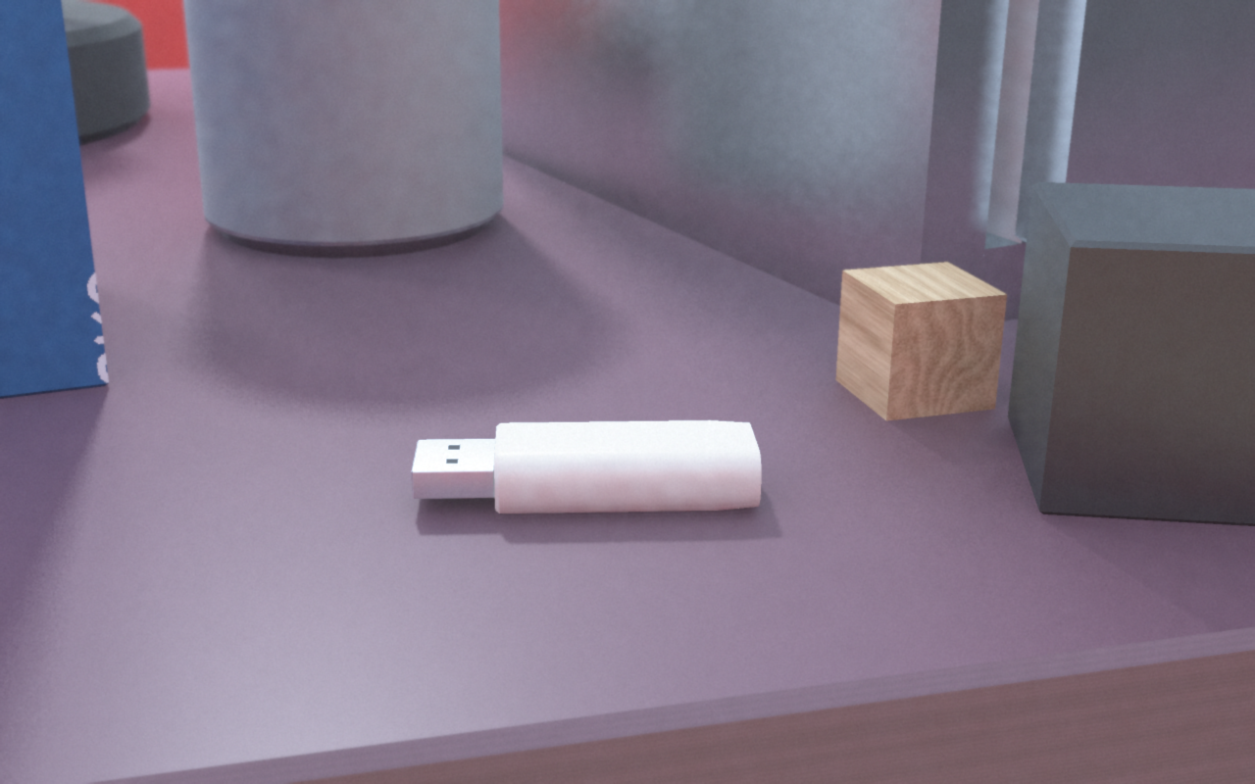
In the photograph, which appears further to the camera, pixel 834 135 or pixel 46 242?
pixel 834 135

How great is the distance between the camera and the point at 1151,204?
222 millimetres

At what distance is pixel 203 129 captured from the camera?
0.345m

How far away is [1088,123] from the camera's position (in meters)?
0.280

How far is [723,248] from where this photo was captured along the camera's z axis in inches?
13.74

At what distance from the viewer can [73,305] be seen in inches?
10.06

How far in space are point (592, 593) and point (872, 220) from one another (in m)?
0.132

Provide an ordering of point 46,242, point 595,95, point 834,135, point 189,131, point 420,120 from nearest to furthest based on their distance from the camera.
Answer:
point 46,242 < point 834,135 < point 420,120 < point 595,95 < point 189,131

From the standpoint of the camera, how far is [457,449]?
0.721 feet

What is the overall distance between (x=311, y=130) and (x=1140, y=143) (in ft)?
0.576

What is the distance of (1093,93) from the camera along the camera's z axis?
27.8 centimetres

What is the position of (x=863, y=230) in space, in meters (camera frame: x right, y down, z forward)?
(0.048, -0.033, 0.300)

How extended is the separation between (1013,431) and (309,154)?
0.561 ft

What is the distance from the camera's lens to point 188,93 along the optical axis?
0.554 metres

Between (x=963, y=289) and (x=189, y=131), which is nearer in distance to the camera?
(x=963, y=289)

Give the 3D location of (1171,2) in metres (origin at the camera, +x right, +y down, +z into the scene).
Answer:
(0.103, -0.074, 0.280)

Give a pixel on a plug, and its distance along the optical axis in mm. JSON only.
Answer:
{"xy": [596, 466], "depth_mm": 211}

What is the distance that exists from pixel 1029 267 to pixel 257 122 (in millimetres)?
180
